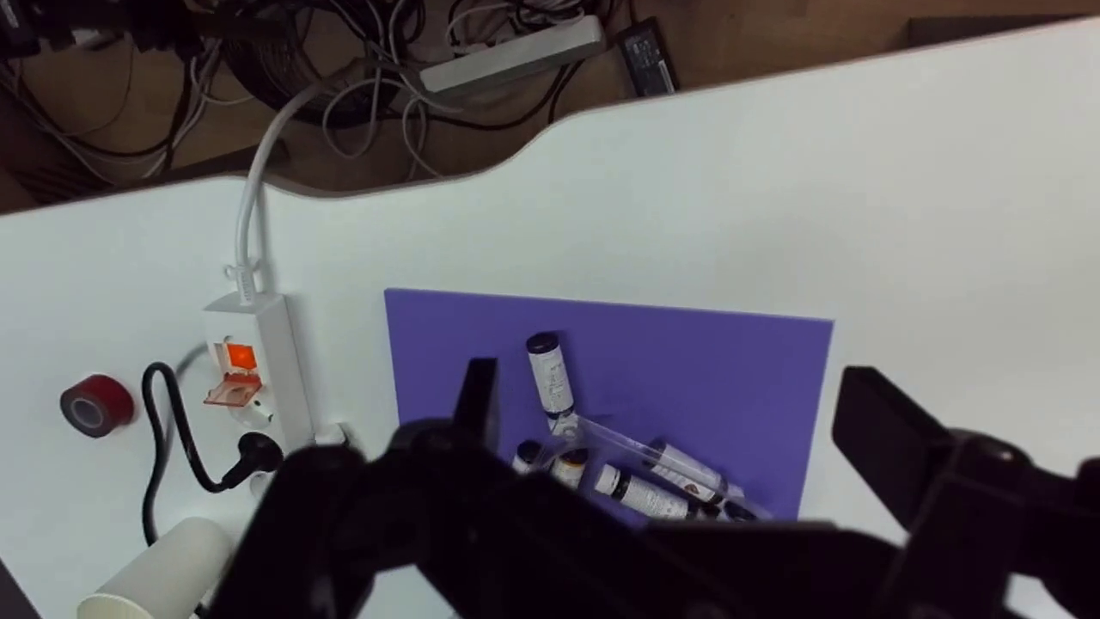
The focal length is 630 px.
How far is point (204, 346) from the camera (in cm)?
52.8
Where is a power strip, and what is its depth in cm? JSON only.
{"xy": [563, 44], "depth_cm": 102.4}
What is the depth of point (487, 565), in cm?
9.6
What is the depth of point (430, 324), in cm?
48.5
